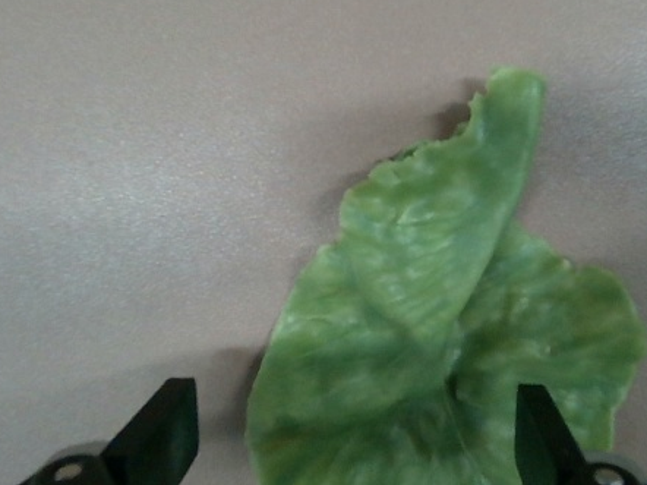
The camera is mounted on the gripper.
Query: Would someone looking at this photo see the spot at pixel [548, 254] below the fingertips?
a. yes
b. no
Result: b. no
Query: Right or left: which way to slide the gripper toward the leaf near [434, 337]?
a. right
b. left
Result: a. right
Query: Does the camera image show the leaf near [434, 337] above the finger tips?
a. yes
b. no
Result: a. yes
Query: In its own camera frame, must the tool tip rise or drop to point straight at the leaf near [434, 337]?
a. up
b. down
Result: a. up
